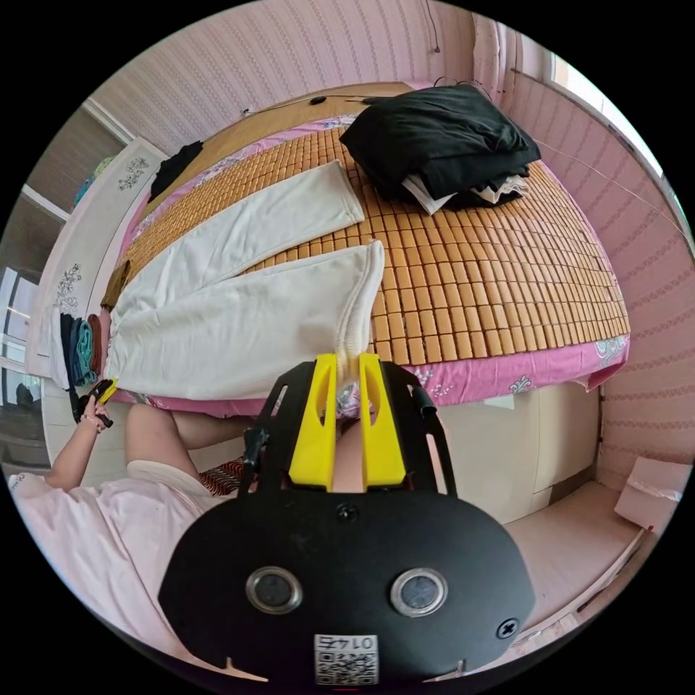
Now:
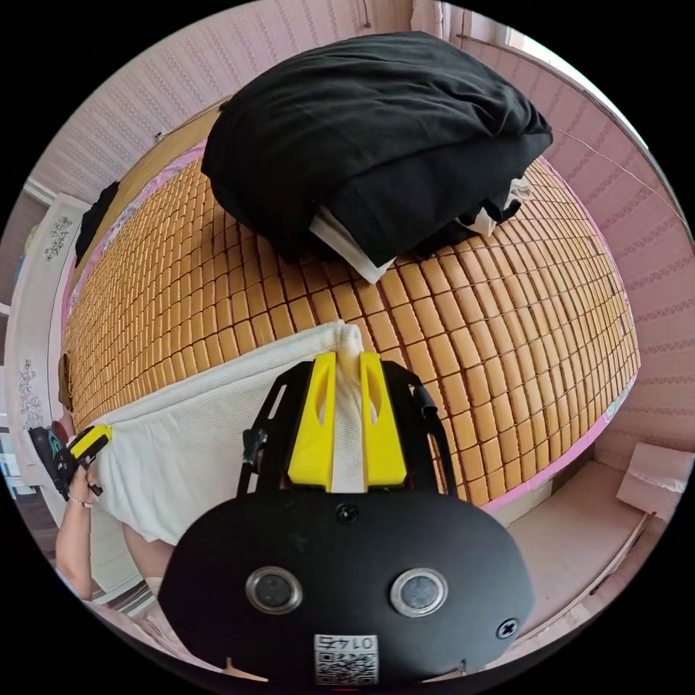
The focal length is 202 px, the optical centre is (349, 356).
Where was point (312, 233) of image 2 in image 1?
[402, 186]
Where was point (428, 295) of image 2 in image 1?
[459, 226]
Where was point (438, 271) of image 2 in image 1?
[465, 217]
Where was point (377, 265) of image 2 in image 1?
[436, 200]
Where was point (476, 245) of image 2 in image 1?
[488, 211]
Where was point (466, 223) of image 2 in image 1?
[478, 190]
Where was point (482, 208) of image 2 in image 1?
[488, 186]
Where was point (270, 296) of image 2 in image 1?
[371, 212]
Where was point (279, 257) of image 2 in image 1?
[378, 197]
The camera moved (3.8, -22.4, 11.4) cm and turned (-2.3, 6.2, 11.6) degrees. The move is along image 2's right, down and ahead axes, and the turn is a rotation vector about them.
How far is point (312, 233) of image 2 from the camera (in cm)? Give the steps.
Same point in image 1: (402, 186)
Lens distortion: too large to triangulate
Depth ≈ 17.5 cm
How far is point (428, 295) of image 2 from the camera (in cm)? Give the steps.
Same point in image 1: (459, 226)
Lens distortion: too large to triangulate
Depth ≈ 19.2 cm
